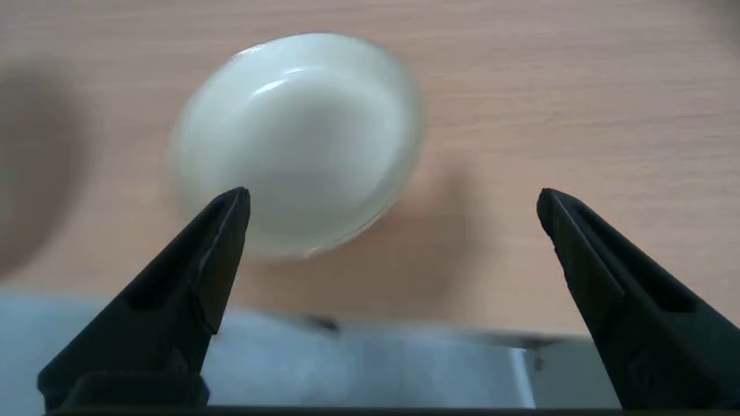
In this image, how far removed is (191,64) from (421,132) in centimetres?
19.1

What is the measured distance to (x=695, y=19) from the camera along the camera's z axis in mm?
222

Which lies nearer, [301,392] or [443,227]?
[443,227]

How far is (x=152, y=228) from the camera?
23.9 cm

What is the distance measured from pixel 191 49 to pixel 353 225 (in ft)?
0.675

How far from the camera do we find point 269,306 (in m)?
0.204

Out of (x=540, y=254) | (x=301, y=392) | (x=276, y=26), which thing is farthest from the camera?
(x=301, y=392)

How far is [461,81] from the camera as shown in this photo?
232 millimetres

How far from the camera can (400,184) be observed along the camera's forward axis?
0.199m

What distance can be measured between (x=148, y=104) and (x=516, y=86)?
0.255 m

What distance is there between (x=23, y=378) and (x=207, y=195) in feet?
2.116

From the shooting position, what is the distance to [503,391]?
848 mm

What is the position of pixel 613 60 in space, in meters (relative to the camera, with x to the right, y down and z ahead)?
(0.143, -0.085, 0.219)

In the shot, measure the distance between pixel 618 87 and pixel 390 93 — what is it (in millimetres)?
129

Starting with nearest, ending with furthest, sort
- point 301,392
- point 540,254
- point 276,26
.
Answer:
point 540,254
point 276,26
point 301,392

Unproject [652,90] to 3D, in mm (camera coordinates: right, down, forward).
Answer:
(158, -65, 209)

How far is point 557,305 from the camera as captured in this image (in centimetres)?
17.8

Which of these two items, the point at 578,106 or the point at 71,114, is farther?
the point at 71,114

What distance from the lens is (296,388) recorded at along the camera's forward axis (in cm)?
89.2

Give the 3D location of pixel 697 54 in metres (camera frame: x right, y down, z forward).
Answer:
(0.186, -0.086, 0.212)

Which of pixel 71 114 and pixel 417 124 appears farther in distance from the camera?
pixel 71 114

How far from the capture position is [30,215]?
264 millimetres

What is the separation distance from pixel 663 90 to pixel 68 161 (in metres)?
0.389
